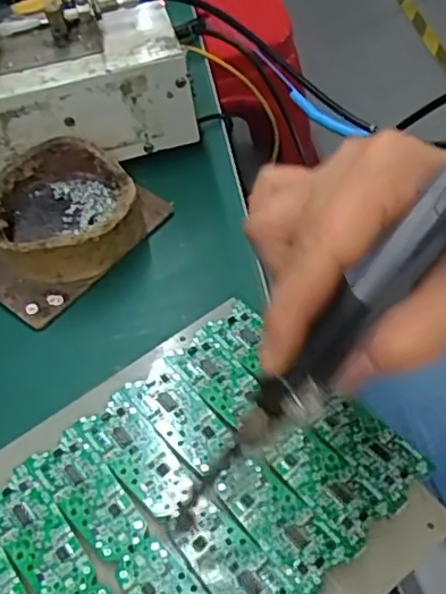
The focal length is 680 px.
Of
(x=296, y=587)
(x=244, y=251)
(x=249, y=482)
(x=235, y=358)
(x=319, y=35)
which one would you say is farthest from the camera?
(x=319, y=35)

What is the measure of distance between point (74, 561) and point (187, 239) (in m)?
0.184

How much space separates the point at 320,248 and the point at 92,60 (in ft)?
0.754

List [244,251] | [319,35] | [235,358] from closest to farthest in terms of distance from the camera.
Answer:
[235,358]
[244,251]
[319,35]

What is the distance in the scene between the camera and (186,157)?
0.435 meters

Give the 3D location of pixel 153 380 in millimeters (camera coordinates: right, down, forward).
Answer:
(-33, 40, 332)

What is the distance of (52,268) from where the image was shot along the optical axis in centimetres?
37.4

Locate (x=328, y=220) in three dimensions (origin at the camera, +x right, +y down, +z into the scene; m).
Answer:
(0.036, -0.026, 0.229)

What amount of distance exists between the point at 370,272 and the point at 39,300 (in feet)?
0.689

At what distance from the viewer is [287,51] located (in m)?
1.070

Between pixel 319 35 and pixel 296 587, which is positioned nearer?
pixel 296 587

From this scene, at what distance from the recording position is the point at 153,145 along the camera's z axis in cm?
42.7

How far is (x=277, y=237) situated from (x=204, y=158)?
0.621ft

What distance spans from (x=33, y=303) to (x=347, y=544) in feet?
0.669

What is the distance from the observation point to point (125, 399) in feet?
1.073

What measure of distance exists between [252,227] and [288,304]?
0.052 metres

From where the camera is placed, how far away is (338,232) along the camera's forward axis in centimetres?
22.6

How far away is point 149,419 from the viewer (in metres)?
0.320

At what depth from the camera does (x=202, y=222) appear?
1.331 ft

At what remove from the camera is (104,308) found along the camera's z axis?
0.371 m

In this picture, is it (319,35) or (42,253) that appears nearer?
(42,253)

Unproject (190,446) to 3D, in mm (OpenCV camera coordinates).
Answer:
(-15, 67, 312)

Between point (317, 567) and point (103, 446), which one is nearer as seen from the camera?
point (317, 567)
